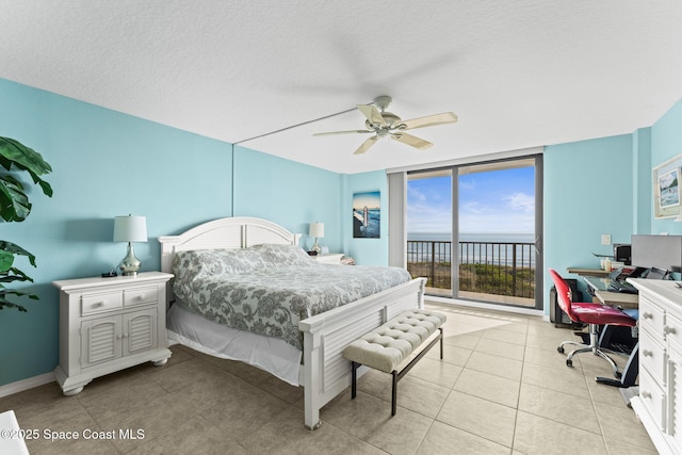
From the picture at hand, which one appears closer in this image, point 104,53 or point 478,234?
point 104,53

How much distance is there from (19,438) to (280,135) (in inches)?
136

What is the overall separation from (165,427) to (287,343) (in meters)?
0.92

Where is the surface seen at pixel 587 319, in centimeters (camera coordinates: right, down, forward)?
(221, 82, 268)

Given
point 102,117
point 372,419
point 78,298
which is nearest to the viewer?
point 372,419

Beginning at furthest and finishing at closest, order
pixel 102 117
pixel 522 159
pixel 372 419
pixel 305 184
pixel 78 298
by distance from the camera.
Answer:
pixel 305 184
pixel 522 159
pixel 102 117
pixel 78 298
pixel 372 419

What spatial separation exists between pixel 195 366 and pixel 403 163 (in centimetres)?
423

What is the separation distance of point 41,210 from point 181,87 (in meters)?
1.60

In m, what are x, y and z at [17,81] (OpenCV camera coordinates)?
(-2.64, -1.19, 2.44)

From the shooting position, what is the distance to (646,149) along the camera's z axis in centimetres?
346

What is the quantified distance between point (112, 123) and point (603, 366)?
5.30m

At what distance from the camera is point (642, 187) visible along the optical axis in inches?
138

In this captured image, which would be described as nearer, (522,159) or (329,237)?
(522,159)

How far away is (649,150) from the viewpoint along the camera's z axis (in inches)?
136

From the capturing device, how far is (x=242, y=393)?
2383 millimetres

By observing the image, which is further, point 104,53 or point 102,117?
point 102,117

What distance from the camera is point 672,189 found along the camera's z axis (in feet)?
9.20

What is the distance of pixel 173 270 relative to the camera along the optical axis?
3.31m

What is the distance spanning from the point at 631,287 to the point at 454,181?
2.82 m

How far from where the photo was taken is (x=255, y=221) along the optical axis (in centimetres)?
431

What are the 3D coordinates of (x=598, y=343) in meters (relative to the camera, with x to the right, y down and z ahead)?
(2.74, 1.23, 3.18)

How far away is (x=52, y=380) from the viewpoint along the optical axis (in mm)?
2611

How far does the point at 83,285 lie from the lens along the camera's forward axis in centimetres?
243
